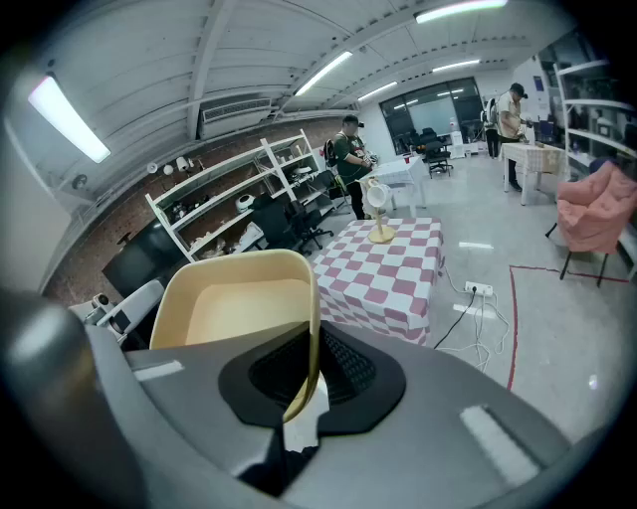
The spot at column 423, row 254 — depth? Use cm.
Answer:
Looks like 56cm.
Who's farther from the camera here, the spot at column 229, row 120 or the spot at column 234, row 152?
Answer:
The spot at column 234, row 152 is the more distant one.
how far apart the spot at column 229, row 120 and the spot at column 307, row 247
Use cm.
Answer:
251cm
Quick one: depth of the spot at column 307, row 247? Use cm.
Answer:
Maybe 246cm.
